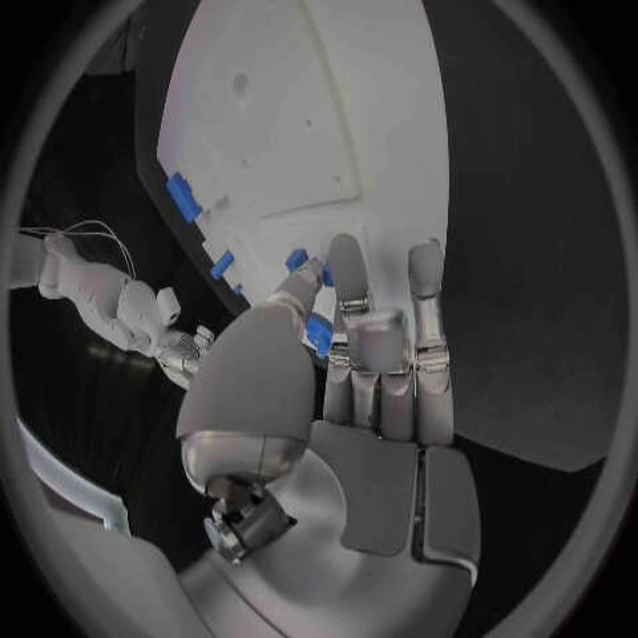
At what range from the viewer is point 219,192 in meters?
0.159

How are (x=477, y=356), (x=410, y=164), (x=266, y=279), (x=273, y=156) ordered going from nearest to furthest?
1. (x=410, y=164)
2. (x=273, y=156)
3. (x=477, y=356)
4. (x=266, y=279)

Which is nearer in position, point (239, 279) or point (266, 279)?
point (266, 279)

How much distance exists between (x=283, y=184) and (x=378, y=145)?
70 mm

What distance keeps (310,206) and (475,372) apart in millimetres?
197

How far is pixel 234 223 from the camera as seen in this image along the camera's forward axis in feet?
0.637

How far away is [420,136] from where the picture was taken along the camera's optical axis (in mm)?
63

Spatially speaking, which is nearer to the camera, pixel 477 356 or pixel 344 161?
pixel 344 161

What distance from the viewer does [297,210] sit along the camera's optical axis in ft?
0.440

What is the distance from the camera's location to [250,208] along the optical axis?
0.157 m

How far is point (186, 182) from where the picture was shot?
172mm

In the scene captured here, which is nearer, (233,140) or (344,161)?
(344,161)

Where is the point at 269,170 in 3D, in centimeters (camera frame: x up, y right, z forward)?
(8.9, -3.9, 11.4)

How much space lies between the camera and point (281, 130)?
87 millimetres

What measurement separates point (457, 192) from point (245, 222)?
7.68 inches

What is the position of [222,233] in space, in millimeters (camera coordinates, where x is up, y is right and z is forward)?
(100, -142, 227)

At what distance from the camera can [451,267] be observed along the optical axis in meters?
0.101

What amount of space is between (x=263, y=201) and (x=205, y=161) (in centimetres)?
8.7

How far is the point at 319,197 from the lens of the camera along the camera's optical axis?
0.356 ft

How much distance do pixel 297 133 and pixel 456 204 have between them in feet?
0.317

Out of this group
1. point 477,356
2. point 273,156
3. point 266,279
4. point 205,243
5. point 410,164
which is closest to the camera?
point 410,164

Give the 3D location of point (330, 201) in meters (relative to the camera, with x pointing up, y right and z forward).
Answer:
(0.065, 0.006, 0.114)

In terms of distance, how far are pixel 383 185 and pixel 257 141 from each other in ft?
0.300
